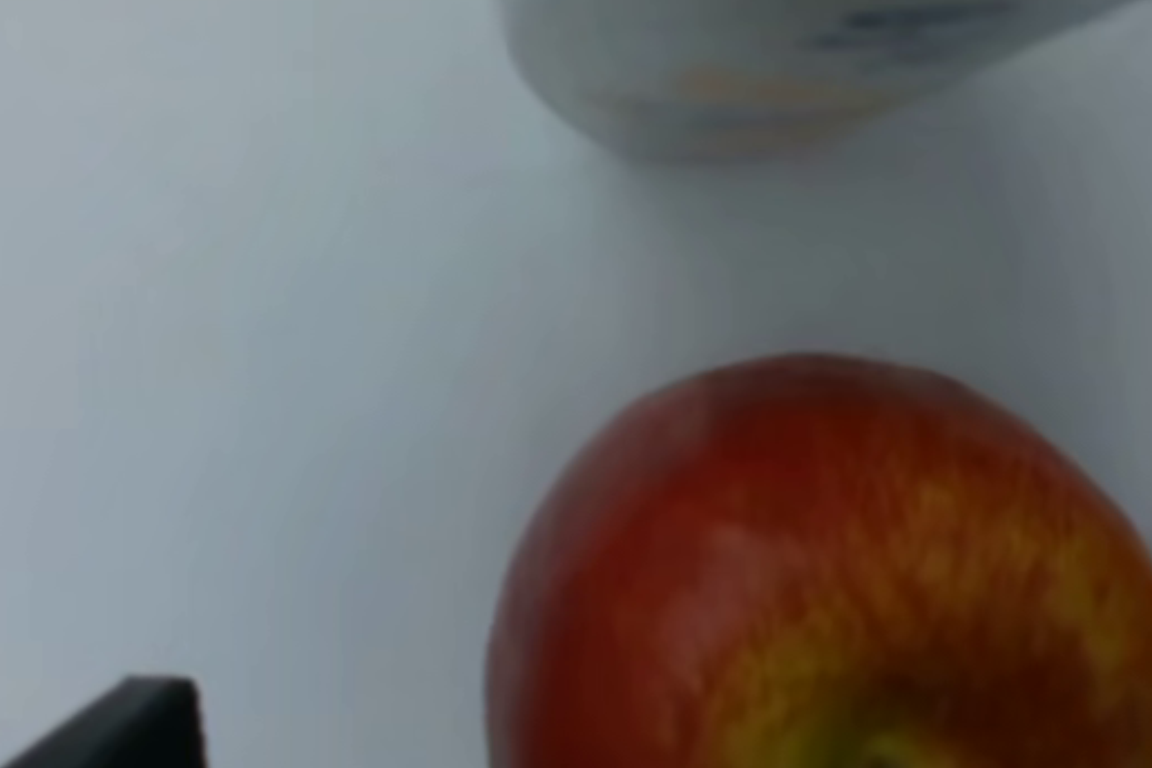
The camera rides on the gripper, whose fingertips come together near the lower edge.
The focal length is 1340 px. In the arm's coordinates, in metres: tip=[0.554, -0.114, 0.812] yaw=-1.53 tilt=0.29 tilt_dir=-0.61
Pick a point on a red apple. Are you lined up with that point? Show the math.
Red apple: at (827, 641)
Going straight down, the gripper lands at: (688, 720)
Gap right in the picture ~ 0.013 m
Gap up in the picture ~ 0.007 m
Picture right, in the arm's axes = (cos(yaw), sin(yaw)) = (cos(-1.53), sin(-1.53)) = (0.041, -0.999)
Picture up, in the arm's axes = (-sin(yaw), cos(yaw)) = (0.999, 0.041)
Move = gap right * picture right + gap up * picture up = 0.013 * (0.041, -0.999) + 0.007 * (0.999, 0.041) = (0.008, -0.013) m
Goal = tip + move = (0.554, -0.114) + (0.008, -0.013) = (0.562, -0.127) m
Length of the move = sqrt(0.008**2 + (-0.013)**2) = 0.015 m
Lined up (within 0.02 m)? 0.015 < 0.02, so yes
